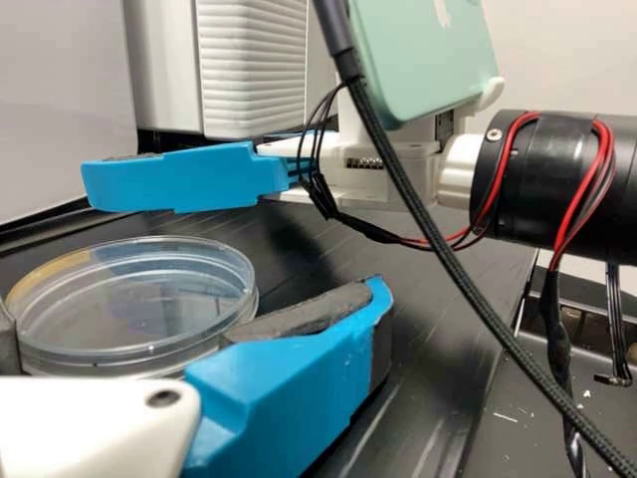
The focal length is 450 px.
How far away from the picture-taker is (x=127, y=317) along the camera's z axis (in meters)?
0.194

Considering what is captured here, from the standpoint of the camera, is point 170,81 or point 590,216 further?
point 170,81

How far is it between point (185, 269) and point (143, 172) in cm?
6.2

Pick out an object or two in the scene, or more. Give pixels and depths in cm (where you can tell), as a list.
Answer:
- black cable [428,234]
- round dish [134,300]: 20.6 cm

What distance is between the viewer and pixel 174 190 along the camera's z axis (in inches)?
10.00

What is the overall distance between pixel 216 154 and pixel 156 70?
0.232 meters

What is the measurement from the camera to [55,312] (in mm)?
188

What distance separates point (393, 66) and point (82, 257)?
165mm

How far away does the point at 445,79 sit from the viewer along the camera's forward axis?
187 mm

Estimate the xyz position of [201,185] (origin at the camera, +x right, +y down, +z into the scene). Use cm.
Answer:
(-6.4, -2.8, 25.3)

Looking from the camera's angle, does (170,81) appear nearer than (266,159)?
No

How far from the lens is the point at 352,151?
0.764ft

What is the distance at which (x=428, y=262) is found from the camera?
0.290m

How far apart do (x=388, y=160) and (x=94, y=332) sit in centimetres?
13.7

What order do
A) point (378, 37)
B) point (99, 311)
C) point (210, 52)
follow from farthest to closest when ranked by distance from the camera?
point (210, 52) → point (99, 311) → point (378, 37)

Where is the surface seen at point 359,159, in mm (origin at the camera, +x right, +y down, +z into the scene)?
(23, -39, 233)

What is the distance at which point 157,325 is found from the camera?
190mm

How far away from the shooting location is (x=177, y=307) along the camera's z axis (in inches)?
8.03
